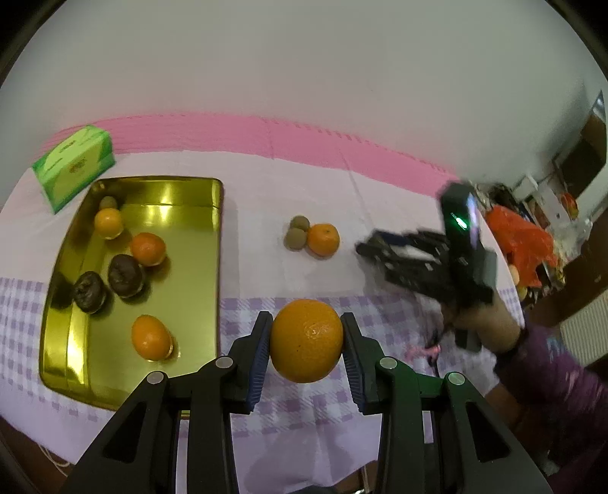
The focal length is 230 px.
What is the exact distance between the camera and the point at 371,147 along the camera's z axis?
0.505 meters

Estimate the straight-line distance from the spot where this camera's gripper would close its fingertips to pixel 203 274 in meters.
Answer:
0.143

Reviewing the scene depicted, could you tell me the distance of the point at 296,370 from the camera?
0.093 metres

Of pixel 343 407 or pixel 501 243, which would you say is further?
pixel 501 243

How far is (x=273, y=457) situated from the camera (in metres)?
0.151

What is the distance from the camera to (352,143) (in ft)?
1.599

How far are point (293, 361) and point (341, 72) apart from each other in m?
0.503

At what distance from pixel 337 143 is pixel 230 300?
40.7 cm

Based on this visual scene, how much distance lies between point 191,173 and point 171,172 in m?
0.033

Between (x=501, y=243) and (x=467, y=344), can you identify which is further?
(x=501, y=243)

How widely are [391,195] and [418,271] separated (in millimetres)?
244

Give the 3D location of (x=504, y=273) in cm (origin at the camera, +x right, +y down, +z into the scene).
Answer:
(50.6, 4.3, 43.3)

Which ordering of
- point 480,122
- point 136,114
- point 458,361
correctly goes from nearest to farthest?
point 458,361, point 136,114, point 480,122

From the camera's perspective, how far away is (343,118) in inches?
18.18

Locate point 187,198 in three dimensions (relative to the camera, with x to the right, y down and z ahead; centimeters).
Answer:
(-14.0, -7.0, 24.9)

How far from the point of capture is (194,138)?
0.342 meters

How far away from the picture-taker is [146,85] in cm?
29.2

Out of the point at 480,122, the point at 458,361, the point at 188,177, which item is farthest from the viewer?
the point at 480,122

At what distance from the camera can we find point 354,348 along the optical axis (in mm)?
87

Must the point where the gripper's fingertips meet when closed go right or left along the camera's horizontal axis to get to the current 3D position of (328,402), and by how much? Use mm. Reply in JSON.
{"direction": "right", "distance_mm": 23}

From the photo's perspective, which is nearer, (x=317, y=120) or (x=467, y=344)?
(x=467, y=344)

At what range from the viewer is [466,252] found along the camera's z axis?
177mm

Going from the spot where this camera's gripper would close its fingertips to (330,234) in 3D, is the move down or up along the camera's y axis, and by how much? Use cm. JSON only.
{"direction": "up", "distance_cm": 6.0}

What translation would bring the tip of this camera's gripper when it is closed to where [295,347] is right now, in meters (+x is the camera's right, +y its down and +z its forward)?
(-0.004, 0.003, -0.038)

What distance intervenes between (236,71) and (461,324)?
0.542 metres

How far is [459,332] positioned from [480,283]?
0.098 metres

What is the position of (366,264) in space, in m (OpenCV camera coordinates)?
(0.082, 0.010, 0.305)
